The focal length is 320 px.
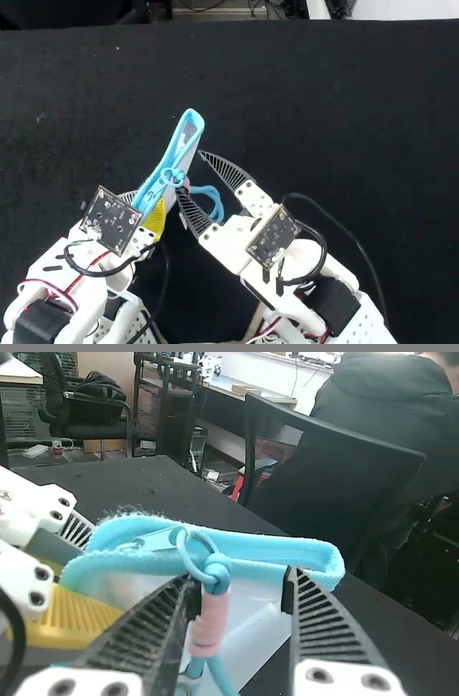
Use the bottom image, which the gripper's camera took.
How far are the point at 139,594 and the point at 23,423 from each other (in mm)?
2505

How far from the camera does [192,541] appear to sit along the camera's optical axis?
0.139 metres

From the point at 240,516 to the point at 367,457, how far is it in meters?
0.306

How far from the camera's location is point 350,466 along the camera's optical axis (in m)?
0.712

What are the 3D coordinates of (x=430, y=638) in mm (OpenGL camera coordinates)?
(246, -144, -406)

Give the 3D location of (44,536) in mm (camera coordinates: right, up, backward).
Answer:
(-87, -6, -148)

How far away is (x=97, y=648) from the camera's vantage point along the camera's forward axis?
0.082 metres

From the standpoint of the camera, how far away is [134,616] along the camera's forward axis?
3.66 inches

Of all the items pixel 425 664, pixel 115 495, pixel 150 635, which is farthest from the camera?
pixel 115 495

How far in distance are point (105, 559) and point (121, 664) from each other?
0.210ft

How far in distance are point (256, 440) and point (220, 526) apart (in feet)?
1.298

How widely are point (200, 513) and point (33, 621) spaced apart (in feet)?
1.559

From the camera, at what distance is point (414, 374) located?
2.410ft

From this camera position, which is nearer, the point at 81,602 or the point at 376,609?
the point at 81,602

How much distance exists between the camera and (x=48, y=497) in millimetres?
147

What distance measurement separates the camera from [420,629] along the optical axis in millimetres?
417

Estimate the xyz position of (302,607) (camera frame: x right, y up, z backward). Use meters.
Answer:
(0.022, -0.028, -0.107)

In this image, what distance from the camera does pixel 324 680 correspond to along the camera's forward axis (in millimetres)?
80

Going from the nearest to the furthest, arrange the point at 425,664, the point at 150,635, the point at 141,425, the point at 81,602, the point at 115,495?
1. the point at 150,635
2. the point at 81,602
3. the point at 425,664
4. the point at 115,495
5. the point at 141,425

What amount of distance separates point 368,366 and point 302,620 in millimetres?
848

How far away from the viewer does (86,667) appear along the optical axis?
0.251 ft

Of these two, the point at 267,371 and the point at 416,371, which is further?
the point at 267,371

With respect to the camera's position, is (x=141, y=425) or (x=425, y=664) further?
(x=141, y=425)
